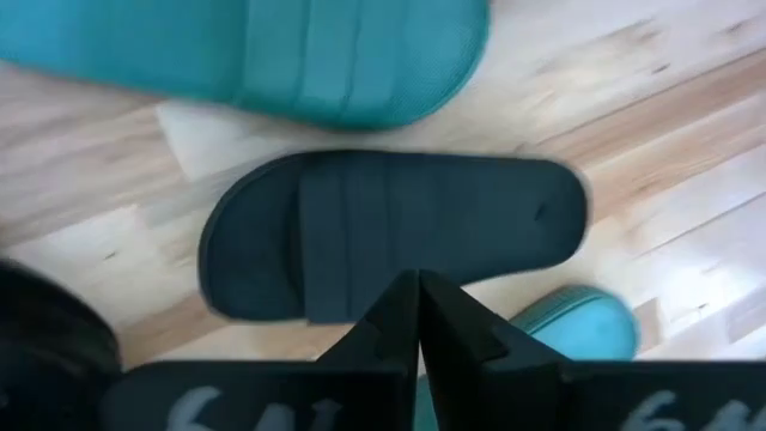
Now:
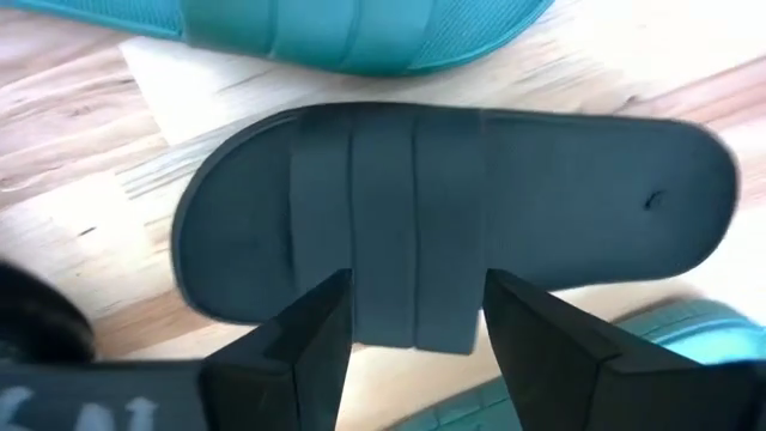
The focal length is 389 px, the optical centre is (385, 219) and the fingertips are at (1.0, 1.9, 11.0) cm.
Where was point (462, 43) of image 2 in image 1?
[413, 107]
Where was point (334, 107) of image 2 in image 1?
[326, 154]
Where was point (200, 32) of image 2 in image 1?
[247, 102]
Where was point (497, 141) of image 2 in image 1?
[437, 174]
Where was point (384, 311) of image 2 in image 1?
[370, 300]
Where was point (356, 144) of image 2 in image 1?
[347, 178]
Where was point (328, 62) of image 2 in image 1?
[327, 123]
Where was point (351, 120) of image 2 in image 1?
[341, 164]
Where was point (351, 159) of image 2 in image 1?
[344, 190]
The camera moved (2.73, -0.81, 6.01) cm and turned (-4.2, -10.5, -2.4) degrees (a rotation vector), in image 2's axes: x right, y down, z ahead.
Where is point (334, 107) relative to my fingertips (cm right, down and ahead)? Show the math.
Match in image 1: (326, 154)
Lens distortion: small
Without the rotation = (326, 154) rotated by (4.2, 10.5, 2.4) degrees = (401, 124)
Shift in x = 401 - 334 = 67 px
Pixels from centre = 401 - 385 = 16 px
Depth = (focal length × move right - pixels from centre × move ahead) / shift = (389 × 2.73 - 16 × 6.01) / 67 = (1061.97 - 96.16) / 67 = 965.81 / 67 = 14.4 cm
Right of the camera = (x - centre x) × depth / focal length = (334 - 385) × 14.4 / 389 = -1.9 cm
Down from the camera = (y - centre y) × depth / focal length = (107 - 219) × 14.4 / 389 = -4.1 cm
Offset = (right, down, depth) - fingertips = (-1.9, -4.1, 14.4) - (1.0, 1.9, 11.0) = (-2.9, -6.0, 3.4) cm
Is that point where the fingertips would close? no
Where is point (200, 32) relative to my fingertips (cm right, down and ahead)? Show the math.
Match in image 1: (247, 102)
Lens distortion: small
Without the rotation = (247, 102) rotated by (4.2, 10.5, 2.4) degrees = (326, 72)
Shift in x = 326 - 200 = 126 px
Pixels from centre = 326 - 385 = -59 px
Depth = (focal length × move right - pixels from centre × move ahead) / shift = (389 × 2.73 - (-59) × 6.01) / 126 = (1061.97 - (-354.59)) / 126 = 1416.56 / 126 = 11.2 cm
Right of the camera = (x - centre x) × depth / focal length = (200 - 385) × 11.2 / 389 = -5.3 cm
Down from the camera = (y - centre y) × depth / focal length = (32 - 219) × 11.2 / 389 = -5.4 cm
Offset = (right, down, depth) - fingertips = (-5.3, -5.4, 11.2) - (1.0, 1.9, 11.0) = (-6.3, -7.3, 0.2) cm
Is that point where the fingertips would close? no
